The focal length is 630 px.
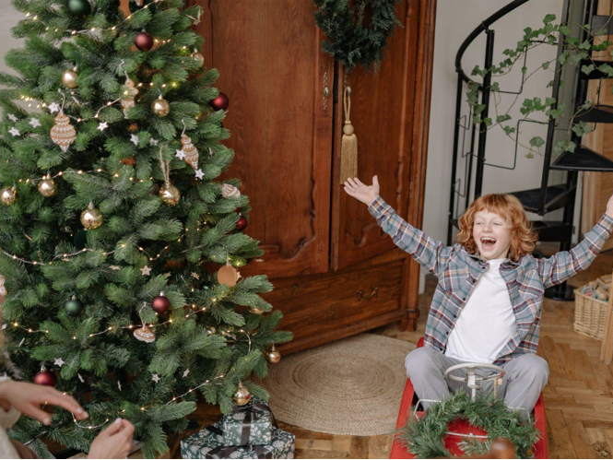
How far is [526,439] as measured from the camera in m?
1.75

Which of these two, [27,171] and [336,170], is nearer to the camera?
[27,171]

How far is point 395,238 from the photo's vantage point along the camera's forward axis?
238 centimetres

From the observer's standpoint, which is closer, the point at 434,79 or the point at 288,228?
the point at 288,228

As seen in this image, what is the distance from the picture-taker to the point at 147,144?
1905mm

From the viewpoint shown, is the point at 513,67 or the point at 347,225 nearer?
the point at 347,225

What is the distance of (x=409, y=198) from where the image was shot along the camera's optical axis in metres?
3.11

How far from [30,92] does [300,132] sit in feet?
3.58

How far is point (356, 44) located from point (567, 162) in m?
1.52

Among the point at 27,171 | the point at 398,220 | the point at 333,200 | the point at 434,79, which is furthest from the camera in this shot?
the point at 434,79

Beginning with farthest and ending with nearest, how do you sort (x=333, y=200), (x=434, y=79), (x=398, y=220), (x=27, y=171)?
(x=434, y=79) → (x=333, y=200) → (x=398, y=220) → (x=27, y=171)

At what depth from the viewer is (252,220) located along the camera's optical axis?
8.49 ft

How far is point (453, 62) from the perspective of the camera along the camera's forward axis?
394cm

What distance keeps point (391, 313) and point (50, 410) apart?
5.83ft

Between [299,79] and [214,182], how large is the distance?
67 cm

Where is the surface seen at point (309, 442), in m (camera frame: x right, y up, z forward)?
(0.01, -0.82, 2.40)

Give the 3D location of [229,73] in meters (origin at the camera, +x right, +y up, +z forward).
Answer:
(-0.29, 0.59, 2.38)

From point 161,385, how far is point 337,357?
1241 mm

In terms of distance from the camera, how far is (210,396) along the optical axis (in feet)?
6.72

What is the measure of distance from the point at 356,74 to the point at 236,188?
2.92ft

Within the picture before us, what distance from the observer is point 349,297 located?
310 cm

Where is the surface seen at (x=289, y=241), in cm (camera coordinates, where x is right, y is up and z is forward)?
(-7, -5, 271)

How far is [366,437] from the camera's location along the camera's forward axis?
2439mm
